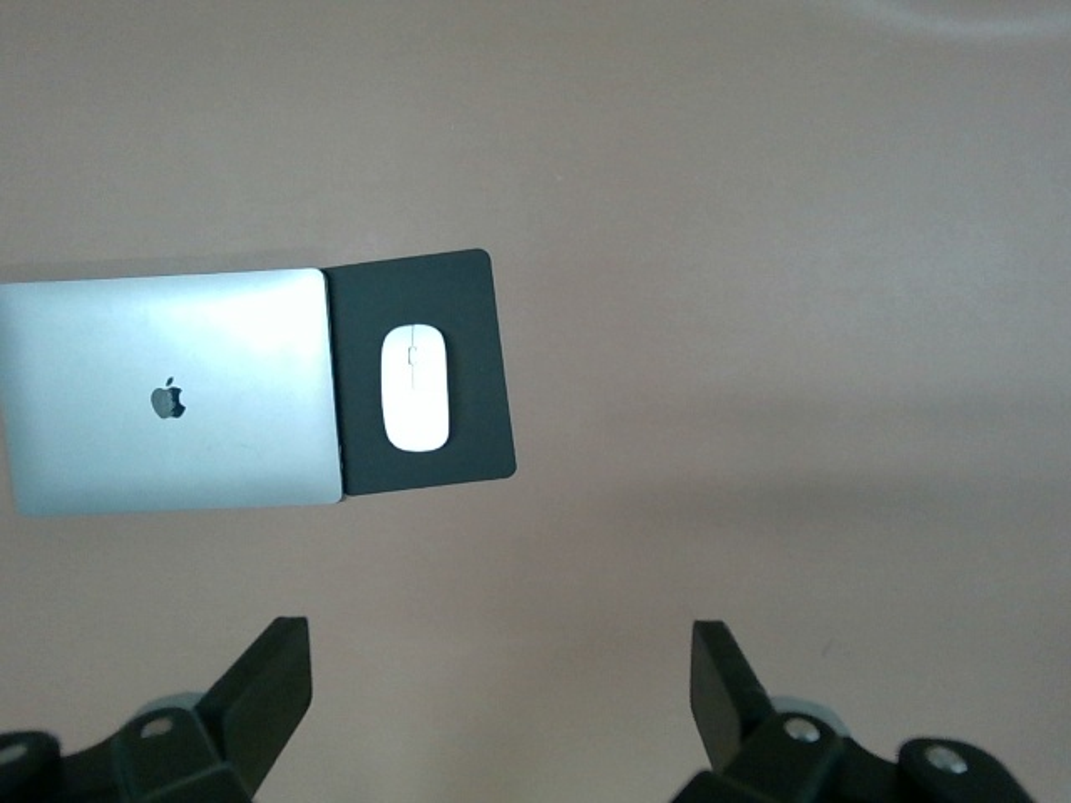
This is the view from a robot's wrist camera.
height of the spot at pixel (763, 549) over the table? ~0.0 inches.
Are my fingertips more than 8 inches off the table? Yes.
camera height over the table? ~23.2 inches.
